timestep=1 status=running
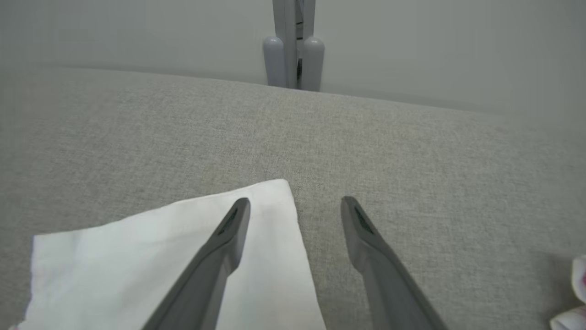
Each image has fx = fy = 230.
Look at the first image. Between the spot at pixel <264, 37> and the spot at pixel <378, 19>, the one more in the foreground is the spot at pixel <378, 19>.
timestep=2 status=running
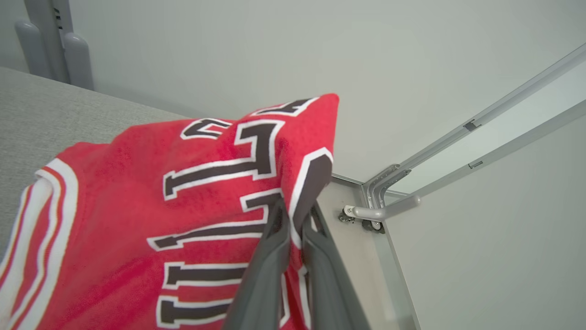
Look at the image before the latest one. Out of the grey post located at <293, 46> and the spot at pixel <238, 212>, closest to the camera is the spot at pixel <238, 212>.
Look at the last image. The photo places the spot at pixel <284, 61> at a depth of 19 in.
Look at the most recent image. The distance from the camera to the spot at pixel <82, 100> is 10 in.
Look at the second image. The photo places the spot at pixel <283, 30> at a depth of 17 in.
